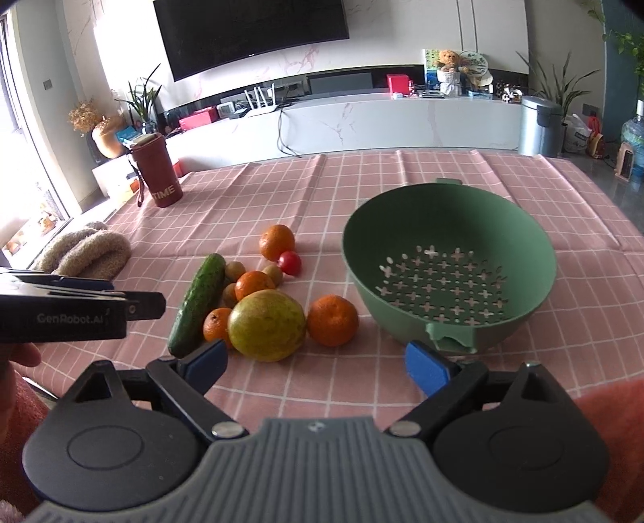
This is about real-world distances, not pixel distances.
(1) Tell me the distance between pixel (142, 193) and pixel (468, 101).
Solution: approximately 1.677 m
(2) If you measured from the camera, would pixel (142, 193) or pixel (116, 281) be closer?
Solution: pixel (116, 281)
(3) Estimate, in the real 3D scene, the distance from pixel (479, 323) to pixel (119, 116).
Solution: approximately 2.686 m
